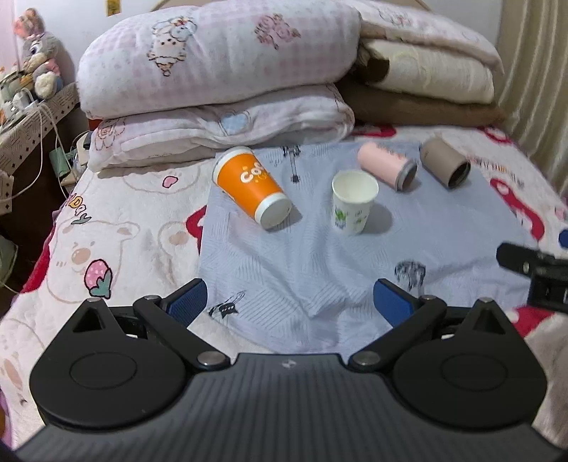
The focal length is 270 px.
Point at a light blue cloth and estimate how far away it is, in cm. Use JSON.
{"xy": [294, 286], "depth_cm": 33.9}
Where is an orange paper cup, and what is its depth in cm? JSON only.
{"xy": [239, 173], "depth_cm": 40.6}
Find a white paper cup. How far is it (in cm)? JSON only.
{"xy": [355, 188], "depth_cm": 37.9}
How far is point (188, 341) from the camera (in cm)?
6.8
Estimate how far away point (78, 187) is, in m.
0.497
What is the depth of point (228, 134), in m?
0.531
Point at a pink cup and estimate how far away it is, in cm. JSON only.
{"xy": [391, 167], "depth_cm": 44.7}
